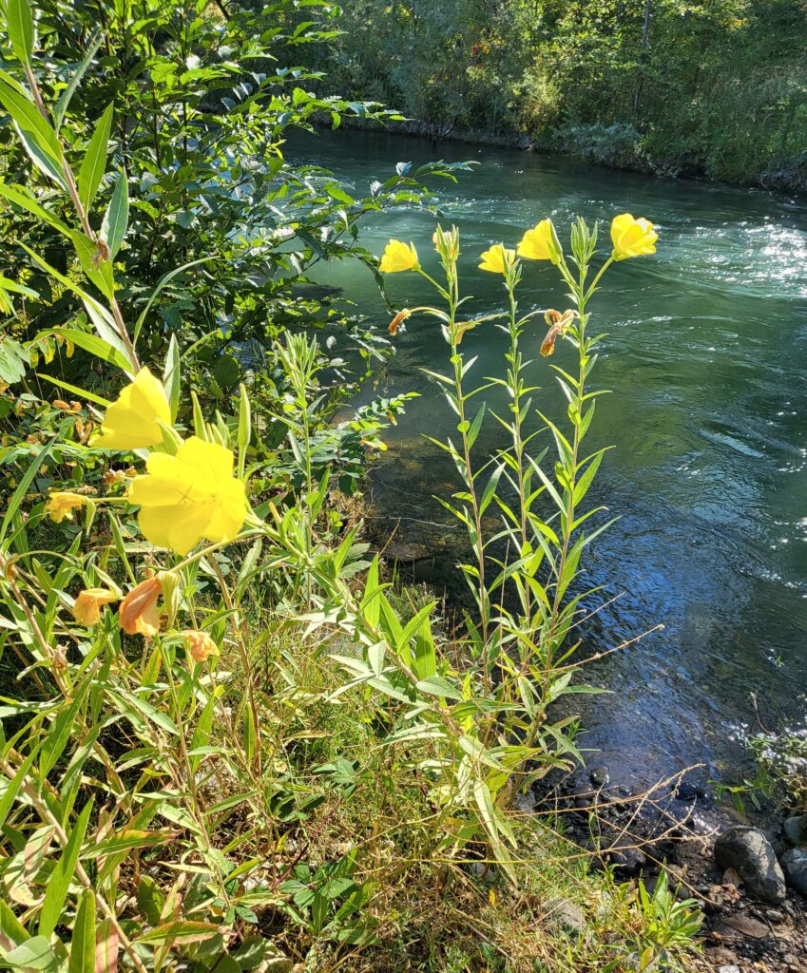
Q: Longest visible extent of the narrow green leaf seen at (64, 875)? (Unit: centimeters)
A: 9.1 cm
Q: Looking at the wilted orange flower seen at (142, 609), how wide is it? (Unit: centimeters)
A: 2.7 cm
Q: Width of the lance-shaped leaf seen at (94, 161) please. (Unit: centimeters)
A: 1.6 cm
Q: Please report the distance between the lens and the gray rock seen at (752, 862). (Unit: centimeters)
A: 135.3 cm
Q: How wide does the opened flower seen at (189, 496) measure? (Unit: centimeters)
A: 6.5 cm
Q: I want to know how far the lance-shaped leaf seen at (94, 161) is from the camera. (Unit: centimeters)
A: 61.5 cm
